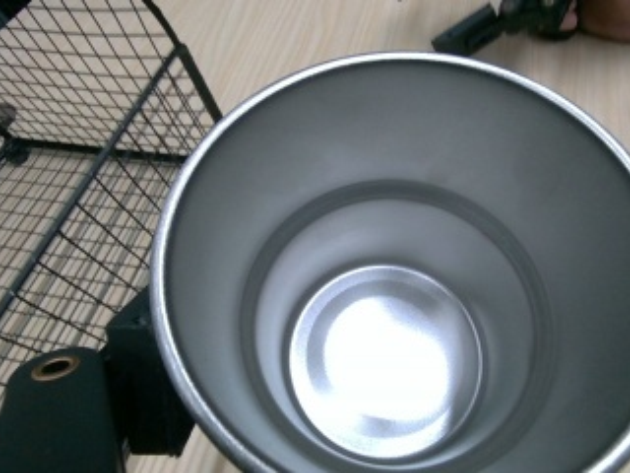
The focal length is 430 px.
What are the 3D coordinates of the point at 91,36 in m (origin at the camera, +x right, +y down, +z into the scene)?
(-0.219, -0.198, 0.439)

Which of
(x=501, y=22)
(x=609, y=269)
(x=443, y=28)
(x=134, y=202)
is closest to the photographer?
(x=609, y=269)

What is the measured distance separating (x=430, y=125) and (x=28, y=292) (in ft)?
0.94

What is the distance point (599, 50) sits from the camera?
0.30 metres

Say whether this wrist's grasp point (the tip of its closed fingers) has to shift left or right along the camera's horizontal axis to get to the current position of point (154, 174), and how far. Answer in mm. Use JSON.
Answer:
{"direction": "left", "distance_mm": 134}

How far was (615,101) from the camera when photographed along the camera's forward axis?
0.28 metres

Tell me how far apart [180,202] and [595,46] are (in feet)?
1.20

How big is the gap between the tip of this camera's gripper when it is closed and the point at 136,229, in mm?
225

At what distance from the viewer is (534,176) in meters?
0.07

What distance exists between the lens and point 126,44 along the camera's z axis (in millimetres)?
420

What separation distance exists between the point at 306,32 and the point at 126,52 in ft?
0.56

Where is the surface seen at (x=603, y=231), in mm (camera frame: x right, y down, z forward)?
(48, -1, 66)

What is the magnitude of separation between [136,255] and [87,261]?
0.03m

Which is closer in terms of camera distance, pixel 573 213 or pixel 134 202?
pixel 573 213

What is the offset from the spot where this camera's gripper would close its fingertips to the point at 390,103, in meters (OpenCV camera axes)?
(-0.006, -0.031, -0.032)

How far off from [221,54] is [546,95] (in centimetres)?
36.8

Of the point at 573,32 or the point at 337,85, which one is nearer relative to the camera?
the point at 337,85

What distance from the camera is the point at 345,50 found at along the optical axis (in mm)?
357

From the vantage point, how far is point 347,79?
0.245ft

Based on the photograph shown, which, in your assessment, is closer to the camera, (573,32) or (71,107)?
(573,32)

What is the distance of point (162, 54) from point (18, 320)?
25.6 cm

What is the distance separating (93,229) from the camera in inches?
11.74

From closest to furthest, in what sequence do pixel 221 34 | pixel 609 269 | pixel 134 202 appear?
pixel 609 269 → pixel 134 202 → pixel 221 34

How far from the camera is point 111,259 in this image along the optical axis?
11.11 inches

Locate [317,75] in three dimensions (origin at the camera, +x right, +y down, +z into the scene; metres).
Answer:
(0.001, -0.028, 0.073)

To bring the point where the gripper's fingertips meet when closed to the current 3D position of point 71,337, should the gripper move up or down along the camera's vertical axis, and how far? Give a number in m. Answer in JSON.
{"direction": "down", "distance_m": 0.052}

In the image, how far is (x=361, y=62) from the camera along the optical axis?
0.07 meters
